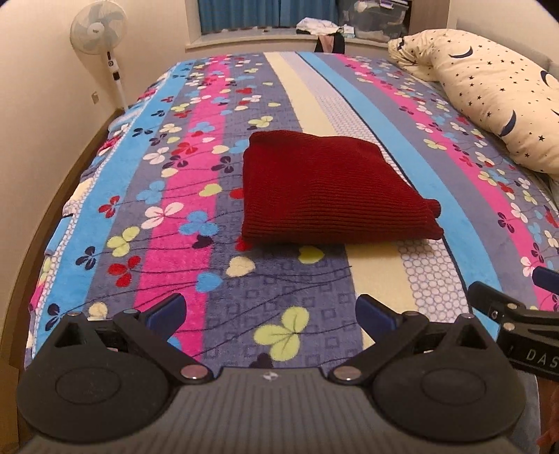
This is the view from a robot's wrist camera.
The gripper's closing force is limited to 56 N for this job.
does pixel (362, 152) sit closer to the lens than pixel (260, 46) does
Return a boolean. true
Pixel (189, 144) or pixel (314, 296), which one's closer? pixel (314, 296)
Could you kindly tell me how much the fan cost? I'm sorry, but the fan's price can't be told from the photo.
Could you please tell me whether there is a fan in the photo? Yes, there is a fan near the top left.
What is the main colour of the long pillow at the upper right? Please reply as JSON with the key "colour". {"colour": "cream"}
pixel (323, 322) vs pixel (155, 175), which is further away pixel (155, 175)
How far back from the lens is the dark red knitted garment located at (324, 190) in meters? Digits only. 0.367
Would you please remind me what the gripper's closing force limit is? The closing force limit for this job is 56 N.
